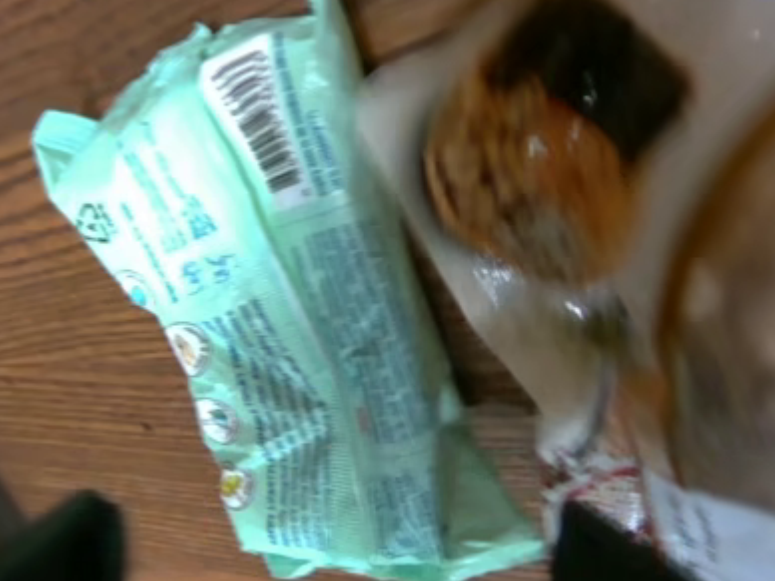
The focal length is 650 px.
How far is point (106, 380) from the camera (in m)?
0.210
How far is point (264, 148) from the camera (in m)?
0.117
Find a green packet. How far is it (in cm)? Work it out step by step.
Location: (214, 188)
Edges: (174, 46), (372, 575)
Size in the image = sqrt((372 - 174)^2 + (575 - 46)^2) = 565 px
Real size: about 11.7 cm
Depth = focal length * real size / size in the image = 650 * 11.7 / 565 = 13.5 cm
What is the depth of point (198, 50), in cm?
12.3
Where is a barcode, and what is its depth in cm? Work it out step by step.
Location: (244, 86)
Edges: (236, 57), (275, 195)
Size in the image = sqrt((275 - 236)^2 + (195 - 57)^2) = 143 px
Real size: about 2.5 cm
Depth = focal length * real size / size in the image = 650 * 2.5 / 143 = 11.4 cm
